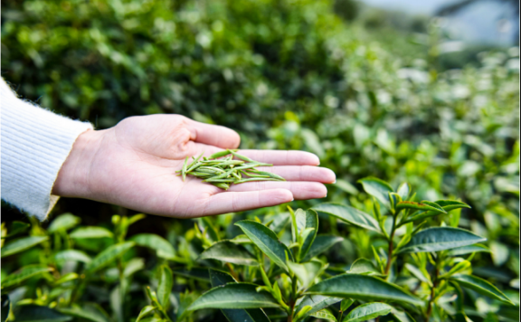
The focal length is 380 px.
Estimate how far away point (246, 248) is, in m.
0.35
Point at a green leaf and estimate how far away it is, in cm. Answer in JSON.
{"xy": [362, 288], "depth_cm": 25.4}
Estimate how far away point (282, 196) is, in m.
0.36
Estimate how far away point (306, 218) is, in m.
0.32
